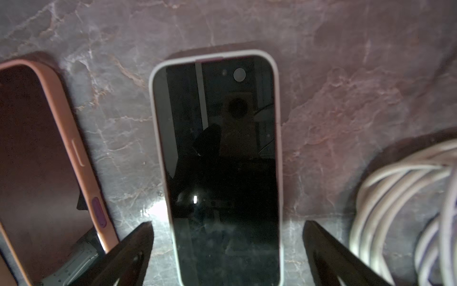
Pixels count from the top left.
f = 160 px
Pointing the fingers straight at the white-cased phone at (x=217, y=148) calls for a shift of 6 millimeters left and 38 millimeters up.
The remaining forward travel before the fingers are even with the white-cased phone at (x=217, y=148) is 27 millimeters.
